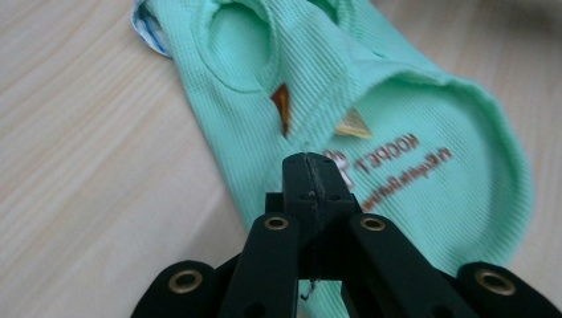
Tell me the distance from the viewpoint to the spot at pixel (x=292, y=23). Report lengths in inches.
Roughly 6.2 in from the viewpoint.

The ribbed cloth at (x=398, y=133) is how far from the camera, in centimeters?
Around 17.5 cm.

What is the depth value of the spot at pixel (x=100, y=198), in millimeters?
146 mm or so.

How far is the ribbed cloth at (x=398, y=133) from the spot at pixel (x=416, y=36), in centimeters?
Roughly 8.8 cm in a straight line.

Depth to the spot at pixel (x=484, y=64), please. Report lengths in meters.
Estimated at 0.206 m.

